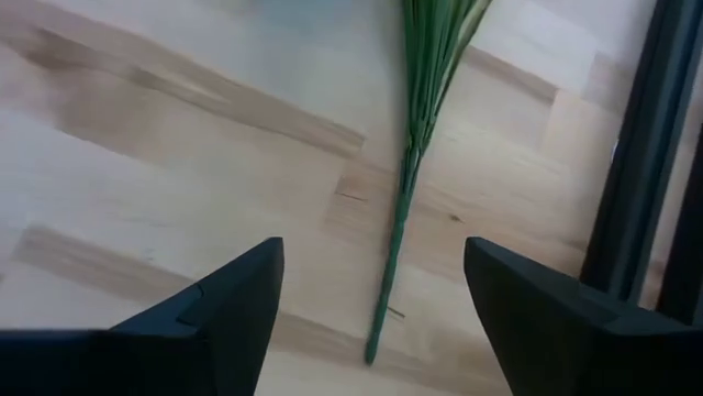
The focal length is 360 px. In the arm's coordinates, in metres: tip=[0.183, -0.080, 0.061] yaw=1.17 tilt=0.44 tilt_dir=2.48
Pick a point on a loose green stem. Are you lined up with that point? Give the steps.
Loose green stem: at (398, 238)
Going straight down, the gripper lands at: (352, 239)
Error right in the picture ≈ 0.025 m
Error up in the picture ≈ 0.001 m
Picture right, in the arm's axes = (cos(yaw), sin(yaw)) = (cos(1.17), sin(1.17)) = (0.390, 0.921)
Picture up, in the arm's axes = (-sin(yaw), cos(yaw)) = (-0.921, 0.390)
Move = error right × picture right + error up × picture up = 0.025 × (0.390, 0.921) + 0.001 × (-0.921, 0.390) = (0.009, 0.023) m
Target = tip + move = (0.183, -0.080) + (0.009, 0.023) = (0.192, -0.057) m
Distance to move = √(0.009² + 0.023²) = 0.025 m
Lined up (within 0.02 m)? 0.025 ≥ 0.02, so no
